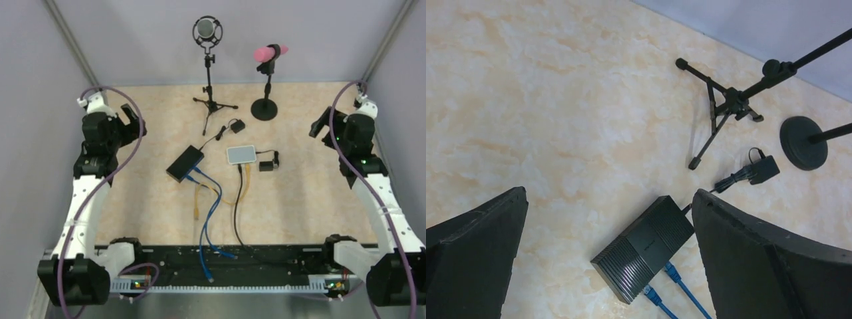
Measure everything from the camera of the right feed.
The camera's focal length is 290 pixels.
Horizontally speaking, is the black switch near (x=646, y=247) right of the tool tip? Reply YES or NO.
YES
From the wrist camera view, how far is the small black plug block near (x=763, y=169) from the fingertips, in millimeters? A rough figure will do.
420 mm
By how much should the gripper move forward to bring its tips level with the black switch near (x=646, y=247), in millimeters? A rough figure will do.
73 mm
